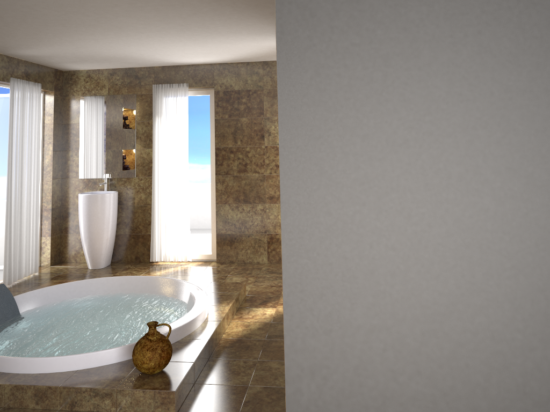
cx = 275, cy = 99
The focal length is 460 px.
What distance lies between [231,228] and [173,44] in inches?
94.5

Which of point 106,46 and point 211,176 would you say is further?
point 211,176

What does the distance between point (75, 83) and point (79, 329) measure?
3.51 meters

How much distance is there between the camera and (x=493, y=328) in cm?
176

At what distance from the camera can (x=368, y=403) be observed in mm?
1790

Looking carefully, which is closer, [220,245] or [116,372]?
[116,372]

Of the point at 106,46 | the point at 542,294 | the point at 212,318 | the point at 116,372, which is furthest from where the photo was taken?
the point at 106,46

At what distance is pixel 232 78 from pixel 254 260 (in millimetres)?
2266

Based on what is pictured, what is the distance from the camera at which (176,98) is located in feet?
19.5

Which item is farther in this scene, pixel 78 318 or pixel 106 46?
pixel 106 46

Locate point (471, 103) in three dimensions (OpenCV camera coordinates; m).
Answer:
(0.78, 0.02, 1.85)

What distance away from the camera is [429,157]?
1849 millimetres

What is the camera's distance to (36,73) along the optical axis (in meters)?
5.65

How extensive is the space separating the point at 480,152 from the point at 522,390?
891 millimetres

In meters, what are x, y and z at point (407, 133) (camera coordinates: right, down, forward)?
(0.53, 0.14, 1.87)

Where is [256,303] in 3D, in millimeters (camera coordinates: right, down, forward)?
(-168, 1857, 4210)

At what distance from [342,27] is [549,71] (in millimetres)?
826

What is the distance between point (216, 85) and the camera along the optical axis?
5939 millimetres

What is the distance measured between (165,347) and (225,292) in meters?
1.51

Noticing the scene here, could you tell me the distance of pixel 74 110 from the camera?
20.2 feet

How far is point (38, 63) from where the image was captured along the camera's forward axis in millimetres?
5669

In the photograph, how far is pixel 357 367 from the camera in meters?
1.81

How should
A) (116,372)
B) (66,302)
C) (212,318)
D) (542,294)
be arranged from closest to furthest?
(542,294)
(116,372)
(212,318)
(66,302)
